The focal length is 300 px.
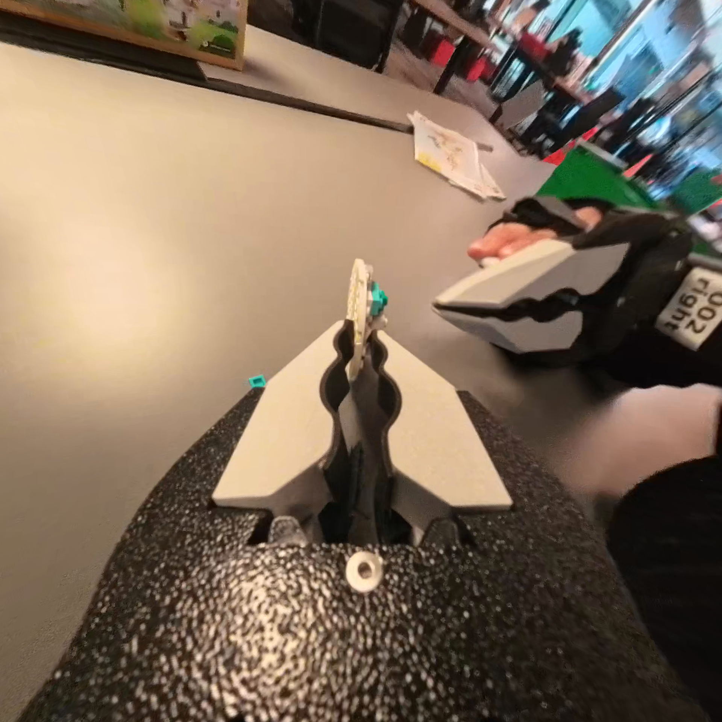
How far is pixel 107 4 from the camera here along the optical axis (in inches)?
9.31

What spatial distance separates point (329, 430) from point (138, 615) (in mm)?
47

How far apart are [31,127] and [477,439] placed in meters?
0.295

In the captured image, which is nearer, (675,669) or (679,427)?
(675,669)

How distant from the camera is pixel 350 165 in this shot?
330mm

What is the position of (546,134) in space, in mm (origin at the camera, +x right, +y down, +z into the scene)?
(2445, -2996, 4000)

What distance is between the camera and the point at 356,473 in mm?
165

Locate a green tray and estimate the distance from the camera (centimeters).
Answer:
[578,176], 48.6 centimeters

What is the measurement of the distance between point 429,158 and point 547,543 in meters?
0.505

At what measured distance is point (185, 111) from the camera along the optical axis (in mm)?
251

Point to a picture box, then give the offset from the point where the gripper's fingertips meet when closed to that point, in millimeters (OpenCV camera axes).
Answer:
[155,26], offset (-177, -272, 109)

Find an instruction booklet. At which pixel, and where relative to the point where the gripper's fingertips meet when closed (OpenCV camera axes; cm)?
(448, 156), offset (13.7, -30.5, 32.2)

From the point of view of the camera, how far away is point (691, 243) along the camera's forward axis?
166 millimetres

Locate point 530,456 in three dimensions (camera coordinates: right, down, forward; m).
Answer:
(0.042, 0.023, 0.074)

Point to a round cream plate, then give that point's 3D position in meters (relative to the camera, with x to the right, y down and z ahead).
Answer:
(358, 296), at (-0.001, -0.029, 0.137)

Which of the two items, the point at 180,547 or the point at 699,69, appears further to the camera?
the point at 699,69

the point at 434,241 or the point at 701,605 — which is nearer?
the point at 701,605

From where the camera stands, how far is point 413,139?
453mm

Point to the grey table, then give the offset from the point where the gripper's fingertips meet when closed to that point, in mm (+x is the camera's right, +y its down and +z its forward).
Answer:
(155, 234), offset (-124, -61, 31)

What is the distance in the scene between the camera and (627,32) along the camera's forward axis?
416.9 cm

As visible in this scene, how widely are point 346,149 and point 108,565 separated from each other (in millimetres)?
400

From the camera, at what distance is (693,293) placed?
0.577ft

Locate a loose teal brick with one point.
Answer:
[255, 381]
